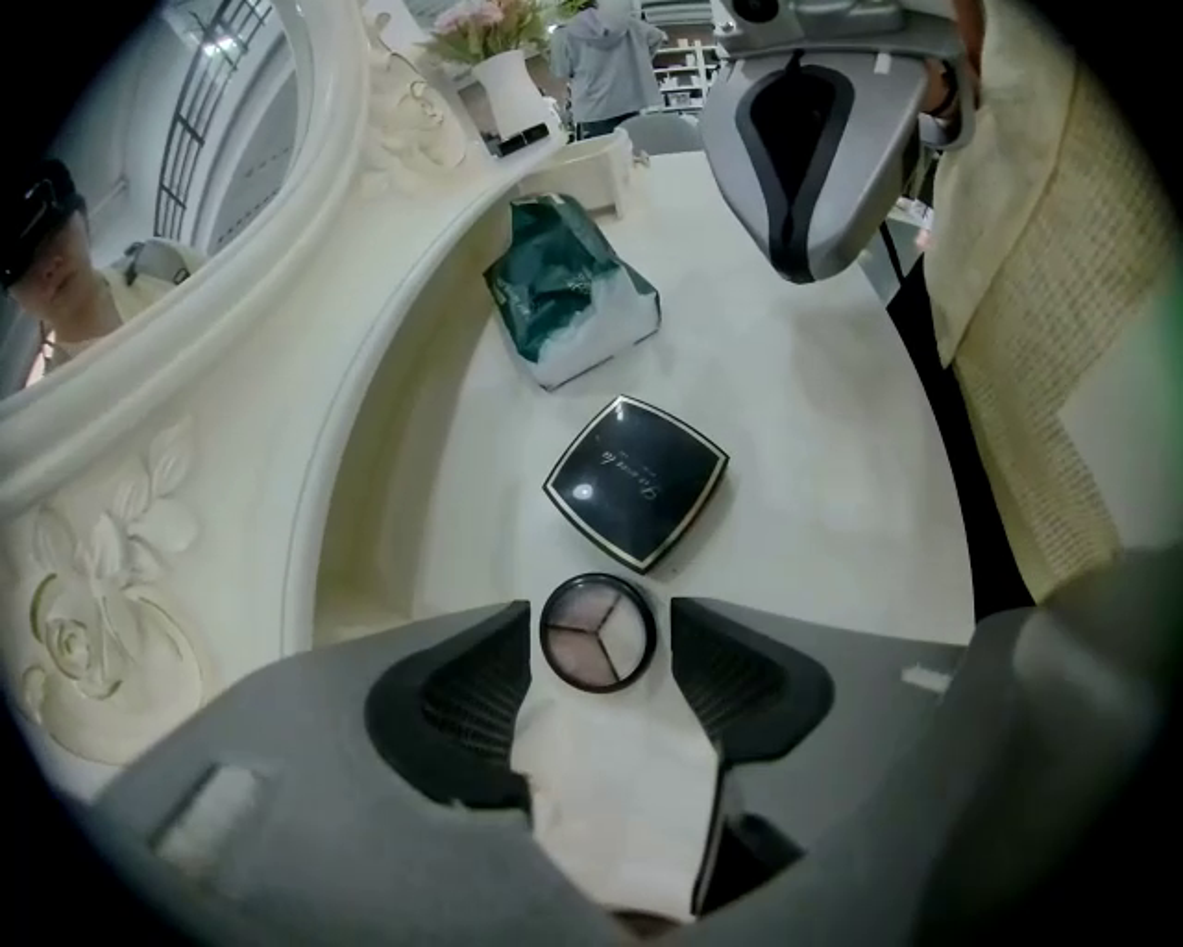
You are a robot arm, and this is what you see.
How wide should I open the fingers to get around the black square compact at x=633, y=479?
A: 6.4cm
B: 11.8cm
A: 6.4cm
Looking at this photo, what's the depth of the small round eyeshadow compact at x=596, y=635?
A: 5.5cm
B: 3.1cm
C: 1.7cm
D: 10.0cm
D: 10.0cm
